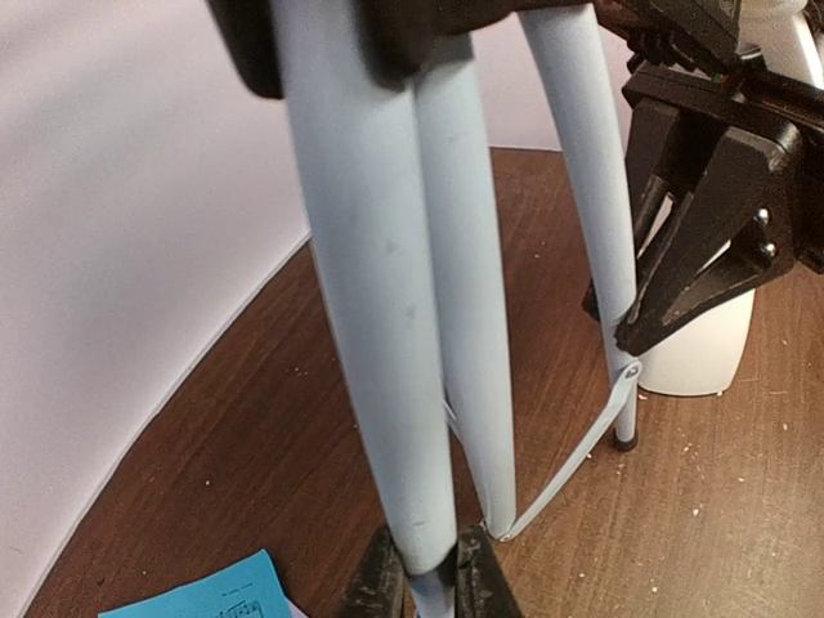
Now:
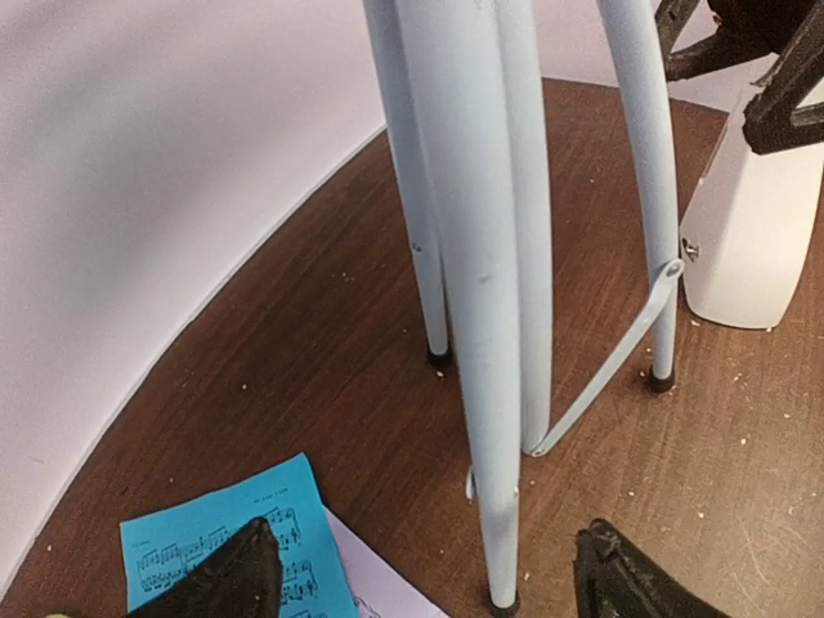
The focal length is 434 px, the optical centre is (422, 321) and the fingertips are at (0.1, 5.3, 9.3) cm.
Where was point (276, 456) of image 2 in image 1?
[240, 551]
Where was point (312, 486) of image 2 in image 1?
[274, 580]
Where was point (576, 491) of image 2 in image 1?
[526, 576]
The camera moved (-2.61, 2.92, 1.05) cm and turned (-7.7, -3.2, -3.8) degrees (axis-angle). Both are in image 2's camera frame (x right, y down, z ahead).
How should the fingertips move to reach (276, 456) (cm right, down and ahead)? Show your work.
Same point in image 1: (240, 551)
Lens distortion: too large to triangulate
Estimated depth ≈ 31.7 cm
Right of the camera ≈ -11.5 cm
Down from the camera ≈ 10.6 cm
From the fingertips = (right, down, depth) − fingertips = (-11.5, 10.6, 31.7) − (0.1, 5.3, 9.3) = (-11.6, 5.3, 22.4) cm
Is that point where the fingertips would close? no
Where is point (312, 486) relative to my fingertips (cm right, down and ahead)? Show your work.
Same point in image 1: (274, 580)
Lens distortion: too large to triangulate
Estimated depth ≈ 28.9 cm
Right of the camera ≈ -7.9 cm
Down from the camera ≈ 11.7 cm
From the fingertips = (right, down, depth) − fingertips = (-7.9, 11.7, 28.9) − (0.1, 5.3, 9.3) = (-8.0, 6.4, 19.6) cm
Is that point where the fingertips would close? no
